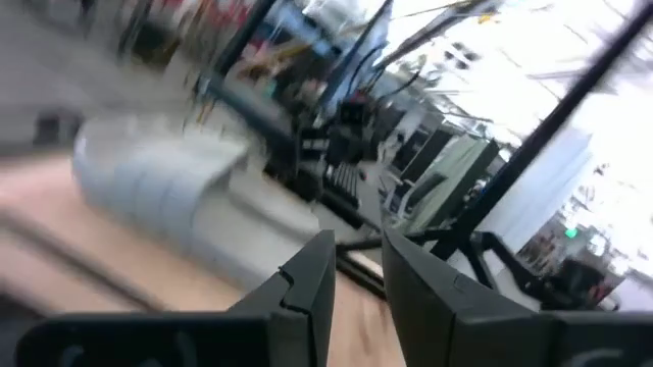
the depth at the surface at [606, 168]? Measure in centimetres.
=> 283.7cm
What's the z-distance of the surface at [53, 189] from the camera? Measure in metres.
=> 0.319m
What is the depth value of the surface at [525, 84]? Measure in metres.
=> 2.698m
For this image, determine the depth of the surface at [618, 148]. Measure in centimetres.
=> 281.8cm
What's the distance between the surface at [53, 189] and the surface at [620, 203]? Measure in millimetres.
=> 3807mm
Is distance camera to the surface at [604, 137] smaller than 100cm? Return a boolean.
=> false
